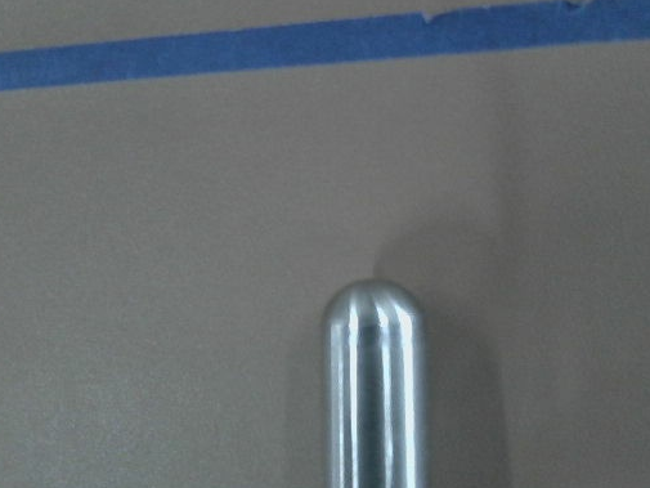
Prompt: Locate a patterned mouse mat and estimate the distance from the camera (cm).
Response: No patterned mouse mat in view, so I can't say.

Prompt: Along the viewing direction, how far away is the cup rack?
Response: I can't see the cup rack here.

Prompt: How far would I have to move to get from point (207, 358) to point (391, 148) in a straight line?
Response: approx. 7.5 cm

Prompt: At which pixel can you see the metal rod, and how far away, in cm?
Response: (372, 435), 13.5 cm

Prompt: Could you work out the distance between point (1, 345) and point (14, 406)?
Response: approx. 1.9 cm

